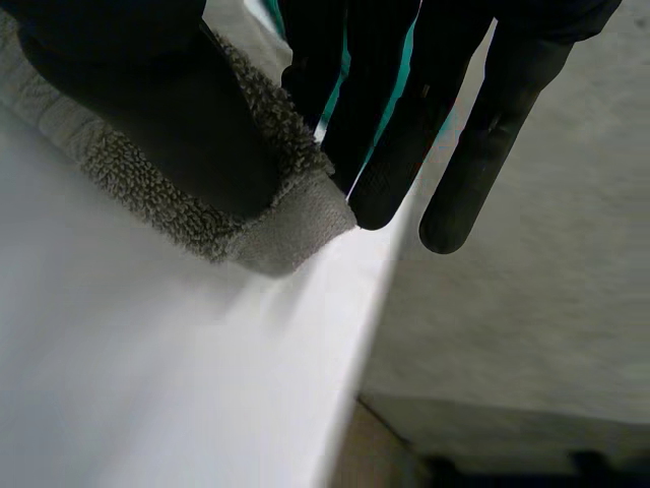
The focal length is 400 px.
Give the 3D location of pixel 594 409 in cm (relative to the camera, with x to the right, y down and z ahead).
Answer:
(67.5, 41.6, 97.9)

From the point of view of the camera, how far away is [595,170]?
63.6 centimetres

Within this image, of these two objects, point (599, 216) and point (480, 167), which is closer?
point (480, 167)

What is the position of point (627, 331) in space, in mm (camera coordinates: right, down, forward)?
(622, 185, 806)

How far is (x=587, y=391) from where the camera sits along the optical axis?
3.124ft

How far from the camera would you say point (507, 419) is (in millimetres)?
1142

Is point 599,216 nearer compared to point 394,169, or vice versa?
point 394,169

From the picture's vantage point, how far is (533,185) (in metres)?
0.69

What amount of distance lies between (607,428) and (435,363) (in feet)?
1.47

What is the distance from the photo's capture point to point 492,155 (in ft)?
0.38

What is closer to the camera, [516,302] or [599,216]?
[599,216]

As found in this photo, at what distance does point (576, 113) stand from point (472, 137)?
23.95 inches

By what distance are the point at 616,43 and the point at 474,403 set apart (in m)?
0.96

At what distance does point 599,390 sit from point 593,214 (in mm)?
512

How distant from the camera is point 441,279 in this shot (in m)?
0.89

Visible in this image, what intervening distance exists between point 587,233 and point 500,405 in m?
0.62

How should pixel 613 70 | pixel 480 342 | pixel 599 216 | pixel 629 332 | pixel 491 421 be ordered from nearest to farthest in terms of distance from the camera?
pixel 613 70
pixel 599 216
pixel 629 332
pixel 480 342
pixel 491 421

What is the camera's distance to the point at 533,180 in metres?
0.68

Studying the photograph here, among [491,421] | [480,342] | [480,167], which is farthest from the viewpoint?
[491,421]

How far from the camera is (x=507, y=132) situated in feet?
0.38

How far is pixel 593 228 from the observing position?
0.70m

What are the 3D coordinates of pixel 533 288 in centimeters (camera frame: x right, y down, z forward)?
(43.7, 9.8, 82.0)

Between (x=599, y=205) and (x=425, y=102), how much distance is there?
27.50 inches
